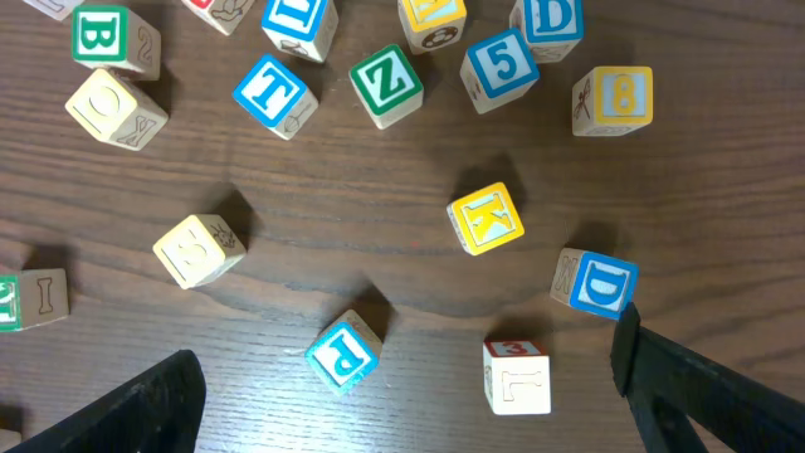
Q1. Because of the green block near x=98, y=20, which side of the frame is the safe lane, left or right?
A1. Right

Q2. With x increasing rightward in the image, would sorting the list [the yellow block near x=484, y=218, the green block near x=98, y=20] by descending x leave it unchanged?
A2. Yes

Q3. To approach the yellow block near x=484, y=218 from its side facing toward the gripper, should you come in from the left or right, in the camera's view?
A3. Left

